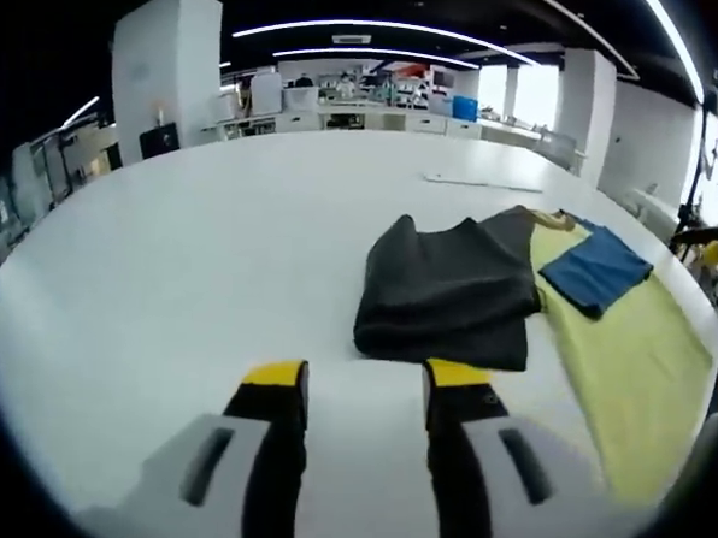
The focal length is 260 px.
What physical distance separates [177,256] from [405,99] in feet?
18.841

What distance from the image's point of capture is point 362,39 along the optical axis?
3.943 metres

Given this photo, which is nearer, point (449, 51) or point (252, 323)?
point (252, 323)

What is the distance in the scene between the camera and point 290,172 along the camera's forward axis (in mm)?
460

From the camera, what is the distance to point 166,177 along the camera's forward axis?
0.528 metres

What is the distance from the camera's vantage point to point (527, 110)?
3.716 m

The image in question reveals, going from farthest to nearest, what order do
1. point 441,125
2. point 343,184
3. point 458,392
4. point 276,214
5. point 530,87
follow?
1. point 530,87
2. point 441,125
3. point 343,184
4. point 276,214
5. point 458,392

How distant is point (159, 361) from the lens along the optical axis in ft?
0.433

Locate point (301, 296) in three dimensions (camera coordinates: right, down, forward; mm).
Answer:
(-45, 22, 196)

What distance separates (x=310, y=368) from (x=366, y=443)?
0.058 m

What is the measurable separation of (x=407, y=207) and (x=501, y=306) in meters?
0.196

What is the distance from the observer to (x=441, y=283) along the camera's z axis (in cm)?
19.3

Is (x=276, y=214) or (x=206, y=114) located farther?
(x=206, y=114)

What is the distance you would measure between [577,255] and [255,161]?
67.0 cm

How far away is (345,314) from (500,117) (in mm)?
5901

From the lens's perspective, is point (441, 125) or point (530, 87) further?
point (530, 87)

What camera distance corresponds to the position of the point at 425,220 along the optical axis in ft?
0.991

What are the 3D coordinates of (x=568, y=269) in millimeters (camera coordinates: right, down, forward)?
(236, 3, 215)

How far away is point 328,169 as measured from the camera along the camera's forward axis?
1.552 ft

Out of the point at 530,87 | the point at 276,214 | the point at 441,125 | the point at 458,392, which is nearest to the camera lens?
the point at 458,392

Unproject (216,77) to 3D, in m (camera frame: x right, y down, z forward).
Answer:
(-1.811, -2.356, 2.100)

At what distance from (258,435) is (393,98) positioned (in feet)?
19.457

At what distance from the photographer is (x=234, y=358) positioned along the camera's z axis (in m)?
0.146
